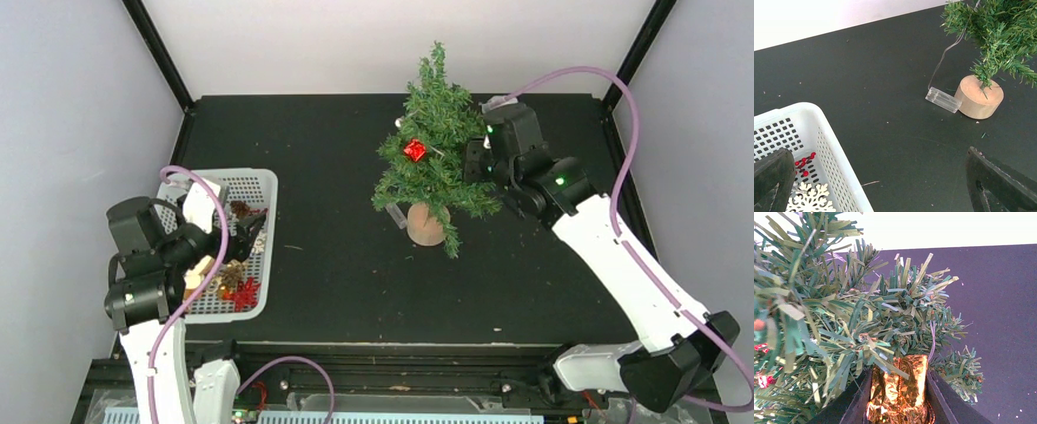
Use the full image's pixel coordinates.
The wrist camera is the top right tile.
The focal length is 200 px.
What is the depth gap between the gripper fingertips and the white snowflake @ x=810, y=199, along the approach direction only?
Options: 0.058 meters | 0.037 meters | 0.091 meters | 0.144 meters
0.144 meters
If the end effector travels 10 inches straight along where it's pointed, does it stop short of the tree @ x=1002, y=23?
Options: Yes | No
No
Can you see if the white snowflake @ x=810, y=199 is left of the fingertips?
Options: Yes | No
Yes
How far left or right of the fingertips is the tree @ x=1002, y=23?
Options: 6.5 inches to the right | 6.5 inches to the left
6.5 inches to the right
